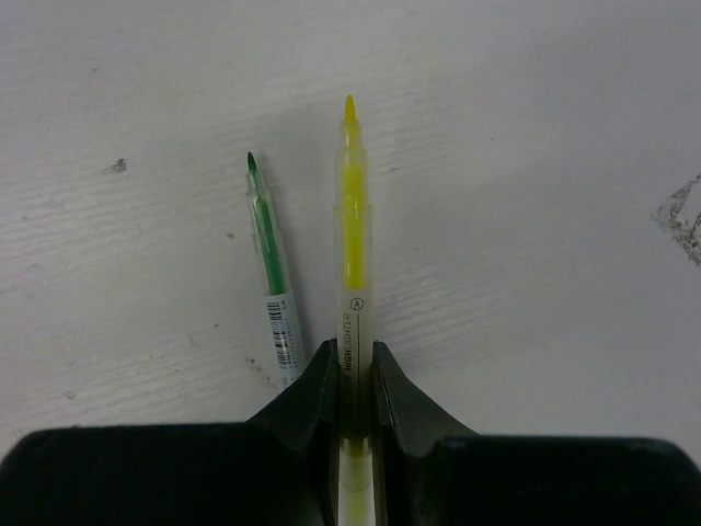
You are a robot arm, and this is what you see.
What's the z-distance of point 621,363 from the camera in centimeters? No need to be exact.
approximately 17 centimeters
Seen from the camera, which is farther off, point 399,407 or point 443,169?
point 443,169
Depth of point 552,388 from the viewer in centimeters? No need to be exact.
approximately 17 centimeters
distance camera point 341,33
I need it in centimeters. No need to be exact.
approximately 13 centimeters
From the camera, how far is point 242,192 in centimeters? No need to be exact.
approximately 14 centimeters
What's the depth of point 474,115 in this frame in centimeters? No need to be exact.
approximately 14 centimeters
